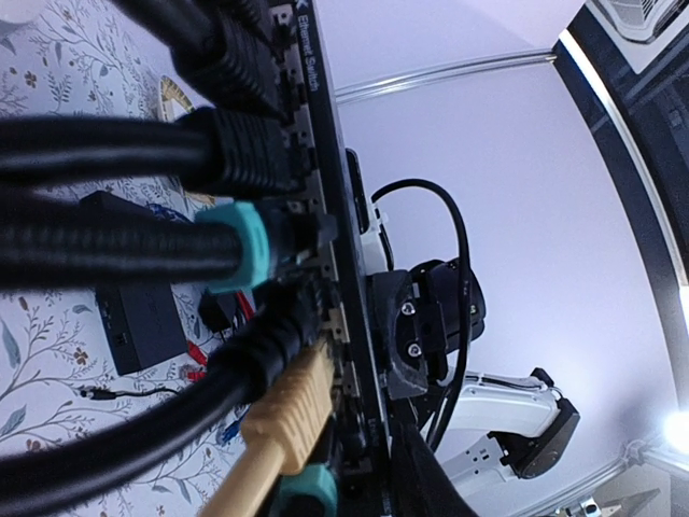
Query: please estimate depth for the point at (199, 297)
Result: Close to 482 millimetres.
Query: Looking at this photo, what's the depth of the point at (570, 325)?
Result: 700 millimetres or so.
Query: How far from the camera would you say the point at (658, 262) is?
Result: About 1672 millimetres from the camera.
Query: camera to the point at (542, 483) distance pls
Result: Maybe 629 millimetres.
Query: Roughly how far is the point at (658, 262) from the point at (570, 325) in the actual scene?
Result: ~1737 millimetres
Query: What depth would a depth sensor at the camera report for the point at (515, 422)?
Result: The camera is 333 millimetres from the point at (515, 422).
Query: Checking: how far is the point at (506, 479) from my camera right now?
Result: Roughly 369 millimetres.
